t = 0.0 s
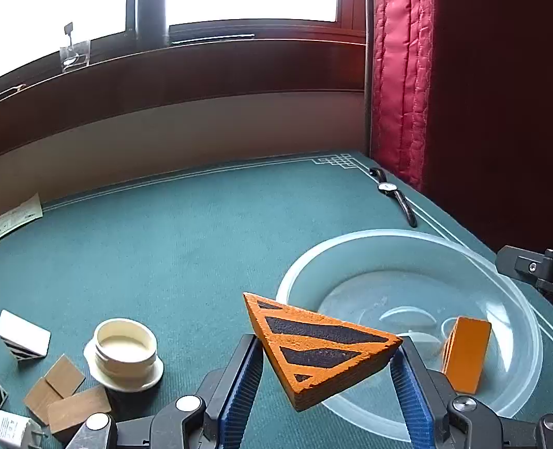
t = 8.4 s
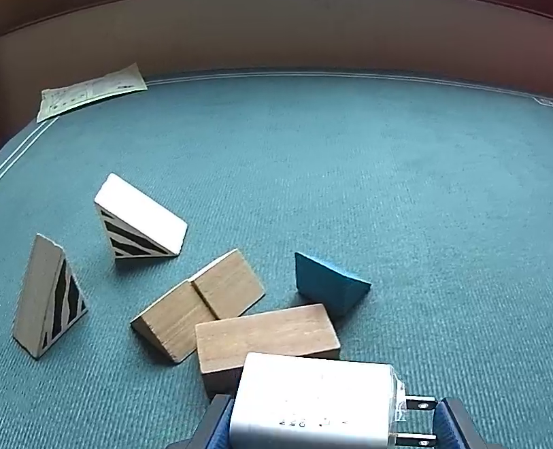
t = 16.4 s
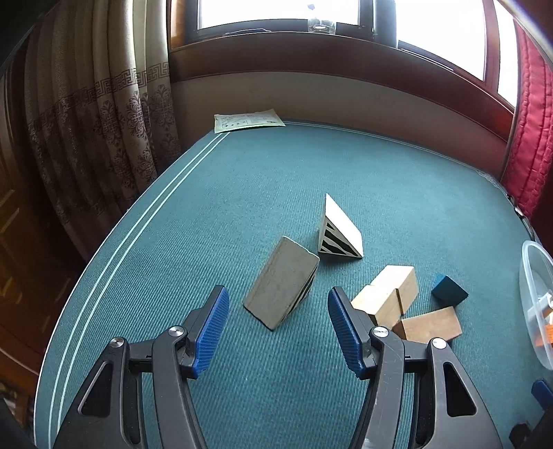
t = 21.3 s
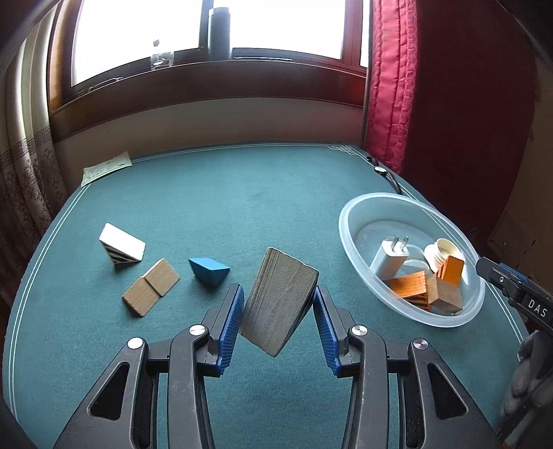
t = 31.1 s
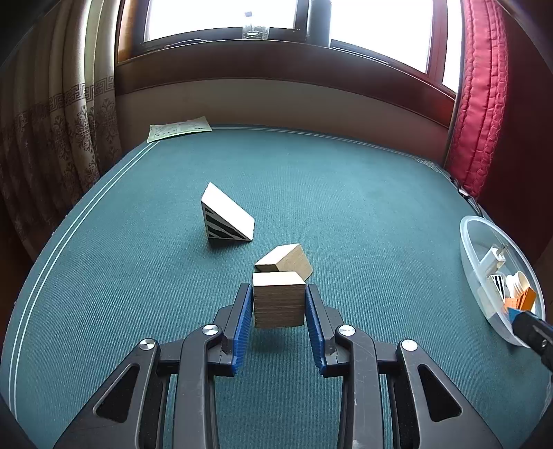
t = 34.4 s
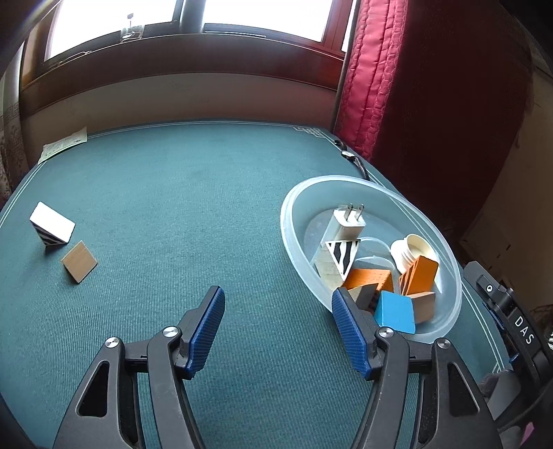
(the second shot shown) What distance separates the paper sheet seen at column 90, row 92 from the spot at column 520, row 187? 19.7 in.
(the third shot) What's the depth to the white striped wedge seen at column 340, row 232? 6.2 in.
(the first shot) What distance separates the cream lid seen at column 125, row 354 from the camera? 8.1 in.
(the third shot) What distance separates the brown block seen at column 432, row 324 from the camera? 4.5 in.
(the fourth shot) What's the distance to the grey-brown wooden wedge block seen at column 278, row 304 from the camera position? 4.1 in.
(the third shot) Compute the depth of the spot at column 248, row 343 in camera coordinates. 4.9 in.
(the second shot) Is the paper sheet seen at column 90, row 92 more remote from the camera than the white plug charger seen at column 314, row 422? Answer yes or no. Yes.
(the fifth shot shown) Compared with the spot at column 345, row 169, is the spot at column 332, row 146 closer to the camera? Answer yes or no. No.
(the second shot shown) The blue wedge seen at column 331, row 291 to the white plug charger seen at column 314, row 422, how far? 3.9 in.
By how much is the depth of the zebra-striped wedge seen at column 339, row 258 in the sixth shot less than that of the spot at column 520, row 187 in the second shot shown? 5.0 in.
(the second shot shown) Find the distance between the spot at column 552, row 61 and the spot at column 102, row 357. 27.6 in.
